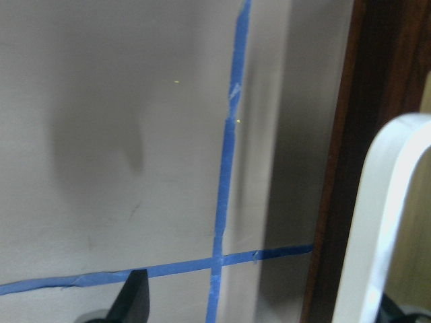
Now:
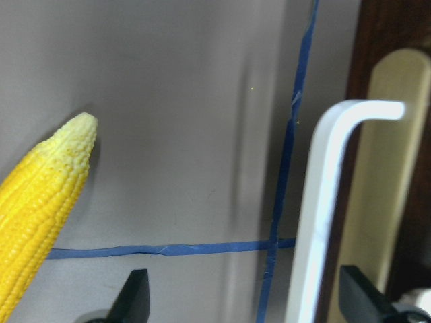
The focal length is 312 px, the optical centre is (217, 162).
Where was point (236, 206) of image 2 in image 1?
[167, 223]
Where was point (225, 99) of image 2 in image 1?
[143, 95]
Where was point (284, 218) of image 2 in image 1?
[229, 231]
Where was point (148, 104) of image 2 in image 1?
[38, 105]
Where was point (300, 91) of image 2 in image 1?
[239, 83]
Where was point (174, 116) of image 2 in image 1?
[76, 119]
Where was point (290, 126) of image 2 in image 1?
[229, 126]
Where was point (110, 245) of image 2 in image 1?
[6, 281]
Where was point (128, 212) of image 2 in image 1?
[25, 240]
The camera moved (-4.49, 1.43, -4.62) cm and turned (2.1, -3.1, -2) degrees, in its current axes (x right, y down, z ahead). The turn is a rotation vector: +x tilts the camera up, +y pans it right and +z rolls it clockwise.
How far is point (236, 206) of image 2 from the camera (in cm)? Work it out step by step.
Match in image 1: (167, 223)
Lens distortion: small
Without the rotation = (167, 223) rotated by (-2.1, 3.1, 2) degrees = (182, 233)
Shift in x = 182 − 236 = -54 px
Pixels from centre = 182 − 217 = -35 px
Depth = (focal length × move right − pixels from centre × move ahead) ÷ shift = (312 × (-4.49) − (-35) × (-4.62)) ÷ (-54) = (-1400.88 − 161.7) ÷ (-54) = -1562.58 ÷ (-54) = 28.9 cm
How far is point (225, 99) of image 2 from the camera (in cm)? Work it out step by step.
Match in image 1: (143, 95)
Lens distortion: small
Without the rotation = (143, 95) rotated by (-2.1, 3.1, 2) degrees = (163, 105)
Shift in x = 163 − 225 = -62 px
Pixels from centre = 163 − 217 = -54 px
Depth = (focal length × move right − pixels from centre × move ahead) ÷ shift = (312 × (-4.49) − (-54) × (-4.62)) ÷ (-62) = (-1400.88 − 249.48) ÷ (-62) = -1650.36 ÷ (-62) = 26.6 cm
